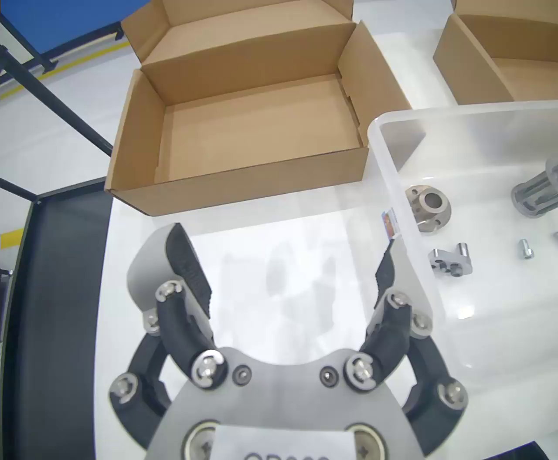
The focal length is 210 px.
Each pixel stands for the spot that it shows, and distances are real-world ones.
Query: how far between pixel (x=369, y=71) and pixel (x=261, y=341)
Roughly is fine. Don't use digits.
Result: Thirty-four centimetres
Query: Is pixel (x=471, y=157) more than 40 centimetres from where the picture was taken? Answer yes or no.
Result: No
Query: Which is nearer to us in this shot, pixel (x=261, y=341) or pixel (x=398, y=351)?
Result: Pixel (x=398, y=351)
